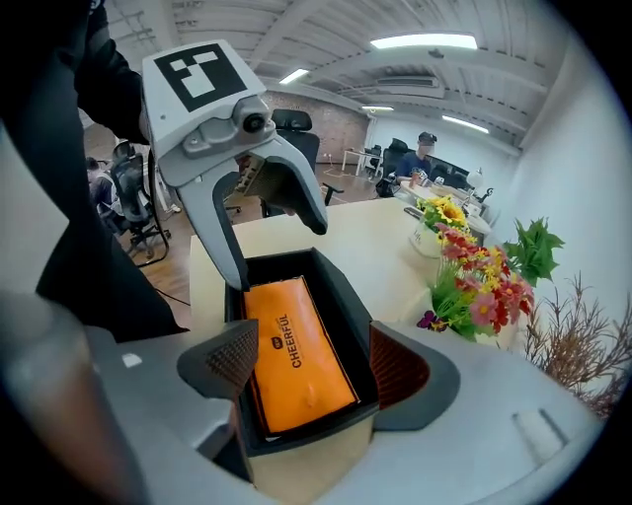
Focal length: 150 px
Query: Is the point at x=337, y=197 farther from the camera than the point at x=205, y=254? (yes/no)
Result: yes
Query: What's the depth of the point at x=285, y=136 in this frame (mm)? No need to be exact.
Result: 1006 millimeters
Query: At what distance from the camera does the point at x=389, y=194 appear (mm)? No need to be exact.
Result: 1815 millimeters
Query: From where the camera is, is the point at x=262, y=222 the more distant one compared to the point at x=200, y=169? (yes/no)
Result: yes
Query: Please report the distance between the lens and the point at x=245, y=331. [mm] No need to be exact.
Result: 72 millimeters
